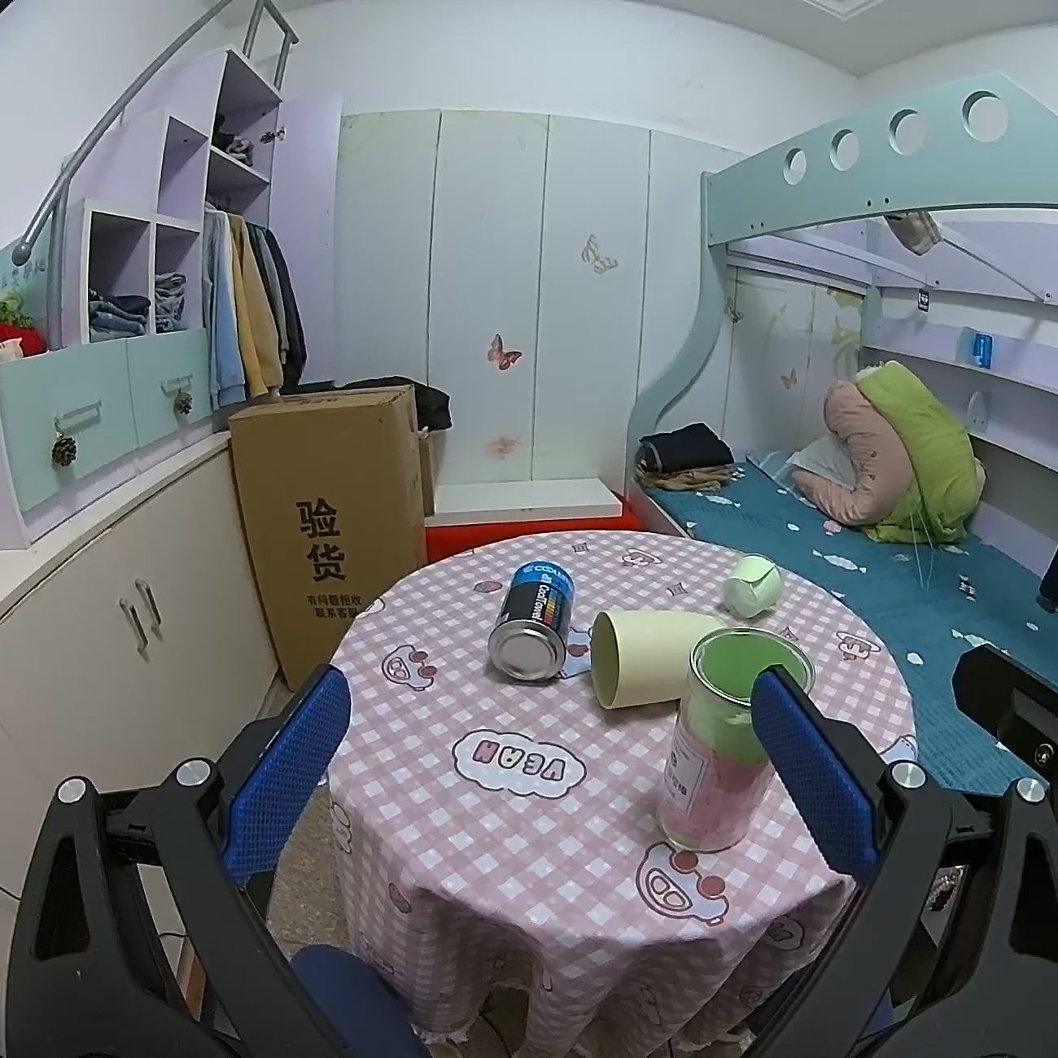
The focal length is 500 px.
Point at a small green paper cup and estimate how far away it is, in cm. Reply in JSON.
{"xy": [753, 584], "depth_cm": 48.7}
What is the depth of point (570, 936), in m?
0.21
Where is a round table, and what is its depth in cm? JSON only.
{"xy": [515, 815], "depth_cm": 29.4}
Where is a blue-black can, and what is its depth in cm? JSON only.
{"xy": [535, 619], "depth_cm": 40.3}
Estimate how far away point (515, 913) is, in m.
0.22
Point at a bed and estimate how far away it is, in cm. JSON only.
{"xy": [914, 587], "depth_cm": 109.9}
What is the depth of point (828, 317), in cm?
185.1
